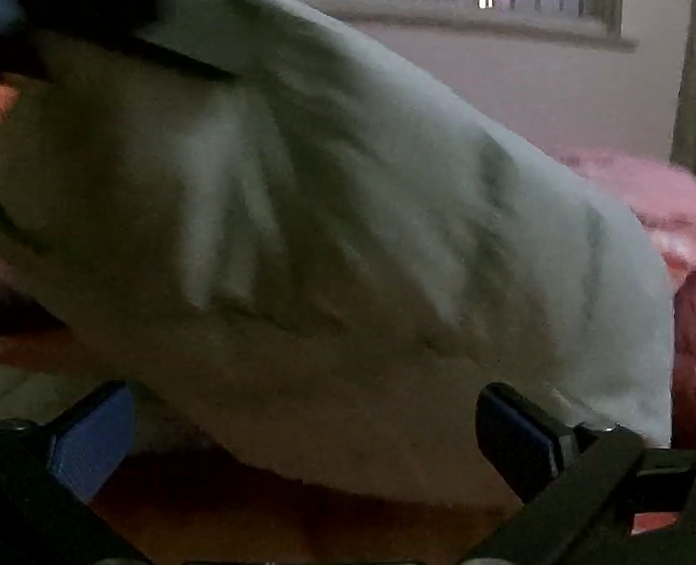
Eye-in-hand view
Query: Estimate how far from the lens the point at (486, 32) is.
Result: Around 8.0 ft
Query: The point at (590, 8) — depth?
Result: Around 7.9 ft
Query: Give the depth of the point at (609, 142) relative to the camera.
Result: Around 8.0 ft
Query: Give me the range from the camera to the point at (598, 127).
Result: Around 8.0 ft
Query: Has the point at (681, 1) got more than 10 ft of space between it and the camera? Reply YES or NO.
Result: NO
